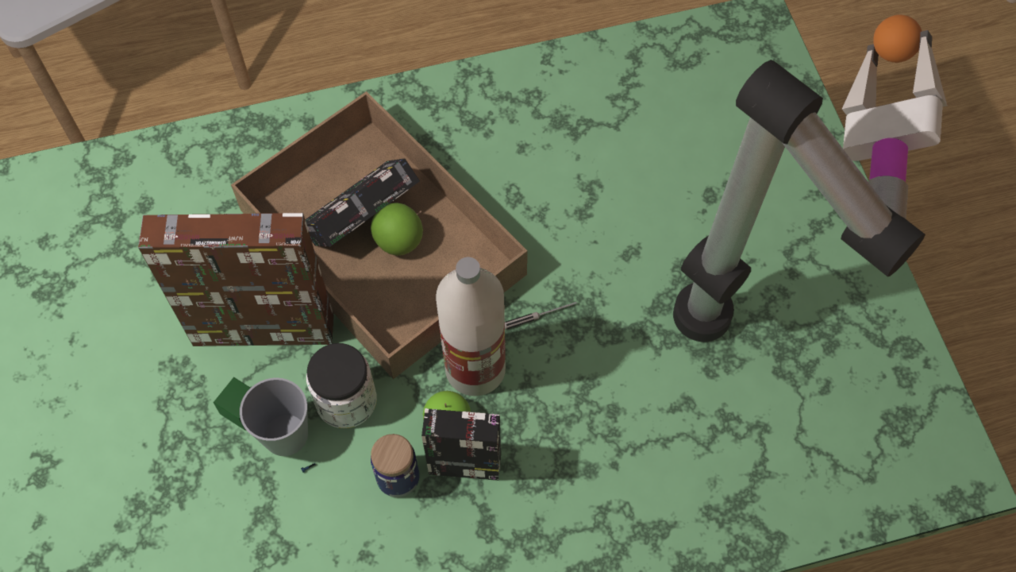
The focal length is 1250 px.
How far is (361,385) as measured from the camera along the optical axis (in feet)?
5.560

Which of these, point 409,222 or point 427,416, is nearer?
point 427,416

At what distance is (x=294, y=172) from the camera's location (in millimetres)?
1970

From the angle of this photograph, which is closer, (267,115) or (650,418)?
(650,418)

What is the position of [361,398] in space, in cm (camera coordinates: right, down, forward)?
(-20.1, 15.4, 171.2)

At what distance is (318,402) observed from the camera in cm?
171.0

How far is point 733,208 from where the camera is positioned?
1559 millimetres

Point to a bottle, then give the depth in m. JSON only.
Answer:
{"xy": [472, 328], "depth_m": 1.600}

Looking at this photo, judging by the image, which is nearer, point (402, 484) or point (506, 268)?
point (402, 484)

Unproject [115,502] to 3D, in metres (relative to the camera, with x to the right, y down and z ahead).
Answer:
(-0.545, 0.300, 1.734)

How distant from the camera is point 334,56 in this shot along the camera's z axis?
284.6 cm

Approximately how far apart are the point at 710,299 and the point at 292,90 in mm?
1381

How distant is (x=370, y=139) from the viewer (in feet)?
6.572

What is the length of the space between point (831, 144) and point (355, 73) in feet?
5.285

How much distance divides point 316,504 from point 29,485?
1.324ft

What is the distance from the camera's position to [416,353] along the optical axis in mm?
1808

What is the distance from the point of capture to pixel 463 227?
1.927 metres

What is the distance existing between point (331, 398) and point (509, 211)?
1.451 feet
